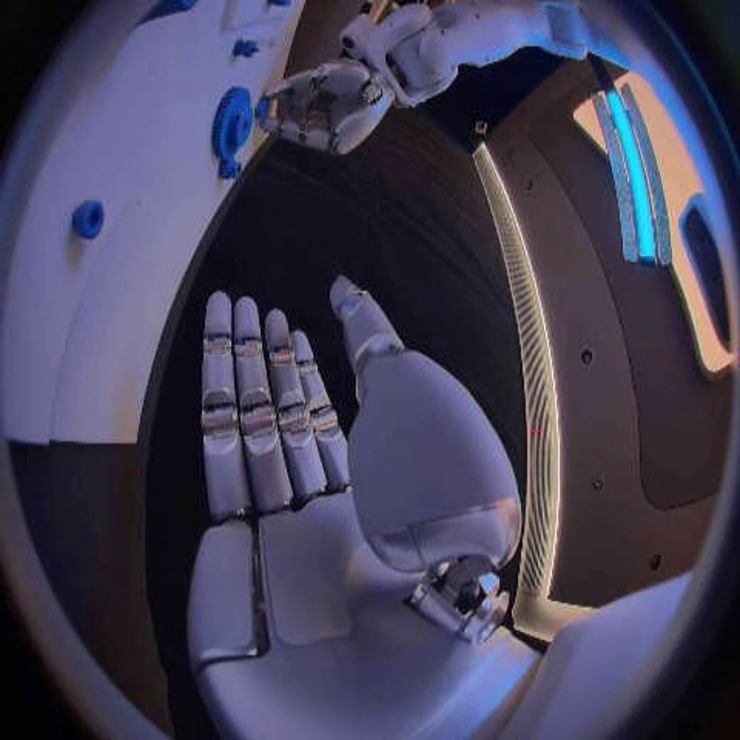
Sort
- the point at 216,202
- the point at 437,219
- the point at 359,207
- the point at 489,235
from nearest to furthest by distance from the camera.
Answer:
the point at 216,202
the point at 359,207
the point at 437,219
the point at 489,235

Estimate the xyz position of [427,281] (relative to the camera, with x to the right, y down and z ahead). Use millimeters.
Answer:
(278, -321, 877)

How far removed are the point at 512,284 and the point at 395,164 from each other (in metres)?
1.07

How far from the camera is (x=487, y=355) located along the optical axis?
0.98 m

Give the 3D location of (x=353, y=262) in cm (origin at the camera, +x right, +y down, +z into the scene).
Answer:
(-4.1, -30.4, 69.5)

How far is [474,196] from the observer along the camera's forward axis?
4.827ft

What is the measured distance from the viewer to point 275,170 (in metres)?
0.60

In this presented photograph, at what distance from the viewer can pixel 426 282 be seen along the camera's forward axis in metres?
0.87

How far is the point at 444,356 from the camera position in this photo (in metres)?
0.83

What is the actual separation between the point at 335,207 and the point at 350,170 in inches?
10.34

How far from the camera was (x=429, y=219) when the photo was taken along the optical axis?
1.00 meters

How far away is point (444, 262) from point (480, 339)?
0.37m

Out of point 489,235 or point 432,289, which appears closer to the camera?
point 432,289

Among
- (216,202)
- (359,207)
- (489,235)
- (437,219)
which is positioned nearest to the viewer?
(216,202)

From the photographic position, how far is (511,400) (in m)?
1.01

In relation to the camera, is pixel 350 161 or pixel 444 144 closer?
pixel 350 161

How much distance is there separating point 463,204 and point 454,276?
74.6 cm

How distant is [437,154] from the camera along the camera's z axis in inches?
53.03

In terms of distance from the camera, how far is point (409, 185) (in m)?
1.00

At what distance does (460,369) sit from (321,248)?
0.68 m

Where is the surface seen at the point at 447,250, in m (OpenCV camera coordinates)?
(0.449, -0.527, 1.019)

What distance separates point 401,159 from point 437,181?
1.025ft
